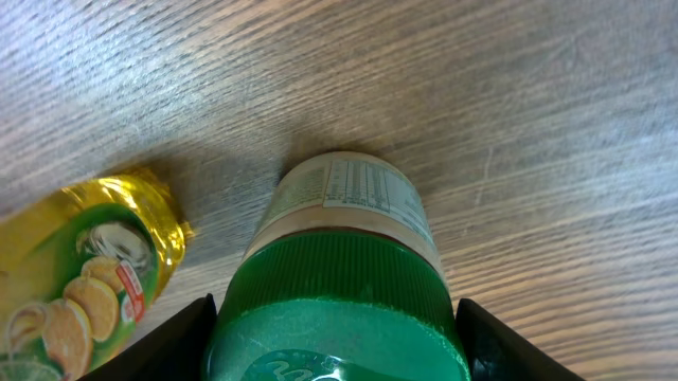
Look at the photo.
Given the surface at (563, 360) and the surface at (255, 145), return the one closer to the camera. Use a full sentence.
Comparing the surface at (563, 360) with the surface at (255, 145), the nearer to the camera is the surface at (255, 145).

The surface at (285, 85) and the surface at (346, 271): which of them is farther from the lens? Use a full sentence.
Given the surface at (285, 85) and the surface at (346, 271), the farther one from the lens is the surface at (285, 85).

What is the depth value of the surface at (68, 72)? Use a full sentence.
The surface at (68, 72) has a depth from the camera of 13.6 cm.

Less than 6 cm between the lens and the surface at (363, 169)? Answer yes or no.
no

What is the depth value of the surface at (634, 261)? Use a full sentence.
Looking through the camera, the surface at (634, 261) is about 15.8 cm away.

